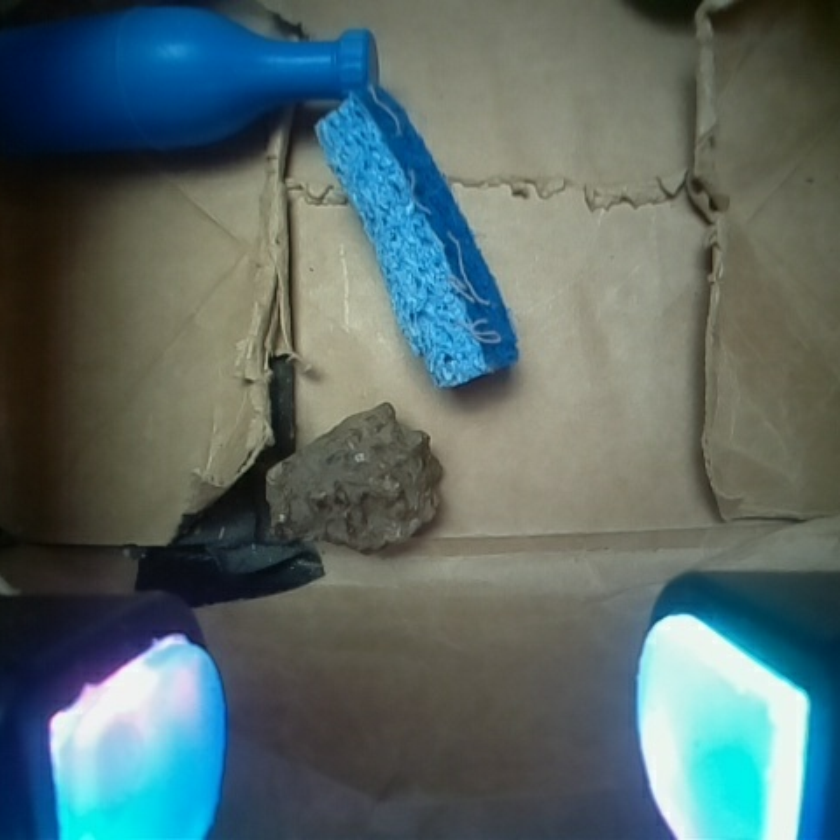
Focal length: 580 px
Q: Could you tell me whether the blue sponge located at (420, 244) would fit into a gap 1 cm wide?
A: no
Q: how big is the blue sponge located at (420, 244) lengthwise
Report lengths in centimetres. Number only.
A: 6.9
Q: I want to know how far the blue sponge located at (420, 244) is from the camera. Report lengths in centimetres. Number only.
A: 12.4
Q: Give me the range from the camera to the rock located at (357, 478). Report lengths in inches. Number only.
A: 5.0
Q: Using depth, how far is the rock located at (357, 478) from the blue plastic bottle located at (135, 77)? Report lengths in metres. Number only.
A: 0.108
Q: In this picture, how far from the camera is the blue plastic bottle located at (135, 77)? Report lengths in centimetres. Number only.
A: 13.0
